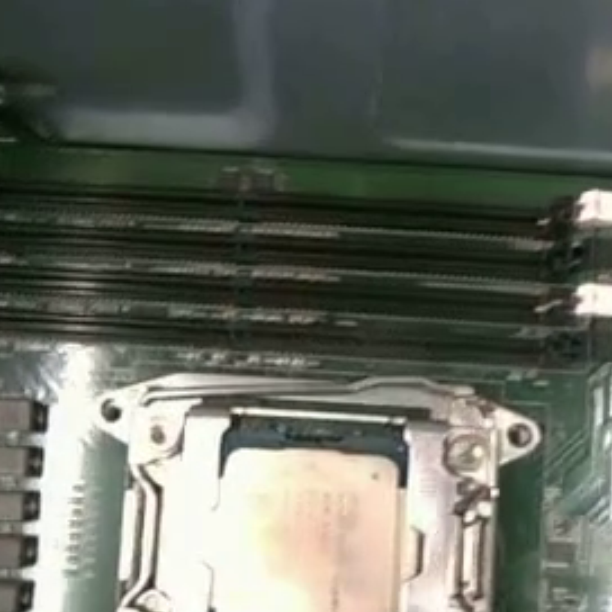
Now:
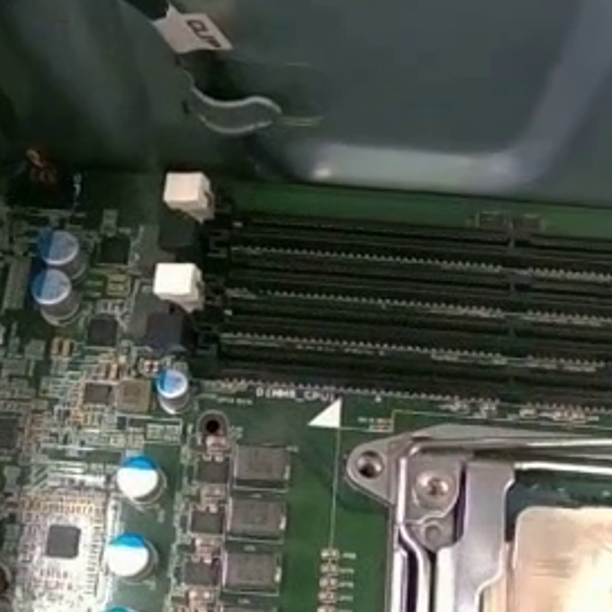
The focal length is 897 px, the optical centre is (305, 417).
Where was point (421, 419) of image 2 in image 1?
[159, 368]
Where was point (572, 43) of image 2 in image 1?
[235, 42]
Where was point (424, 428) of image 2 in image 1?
[159, 377]
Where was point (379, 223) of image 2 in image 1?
[122, 186]
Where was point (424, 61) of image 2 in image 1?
[115, 54]
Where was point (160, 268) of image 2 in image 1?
out of view
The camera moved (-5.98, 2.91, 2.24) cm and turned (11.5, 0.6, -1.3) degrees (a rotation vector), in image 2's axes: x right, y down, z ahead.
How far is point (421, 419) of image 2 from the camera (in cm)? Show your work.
Same point in image 1: (159, 368)
Lens distortion: small
With the camera's turn undone = (159, 368) rotated by (-11.5, -0.6, 1.3) degrees = (147, 546)
Disparity in x = 147 - 421 = -274 px
Pixels from centre = 147 - 305 = -158 px
Depth = (focal length * move right - pixels from centre * move ahead) / disparity = (897 * (-5.98) - (-158) * 2.24) / (-274) = (-5364.06 - (-353.92)) / (-274) = -5010.14 / (-274) = 18.3 cm
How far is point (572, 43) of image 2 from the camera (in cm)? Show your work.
Same point in image 1: (235, 42)
Lens distortion: small
With the camera's turn undone = (235, 42) rotated by (-11.5, -0.6, 1.3) degrees = (236, 238)
Disparity in x = 236 - 572 = -336 px
Pixels from centre = 236 - 305 = -69 px
Depth = (focal length * move right - pixels from centre * move ahead) / disparity = (897 * (-5.98) - (-69) * 2.24) / (-336) = (-5364.06 - (-154.56)) / (-336) = -5209.5 / (-336) = 15.5 cm
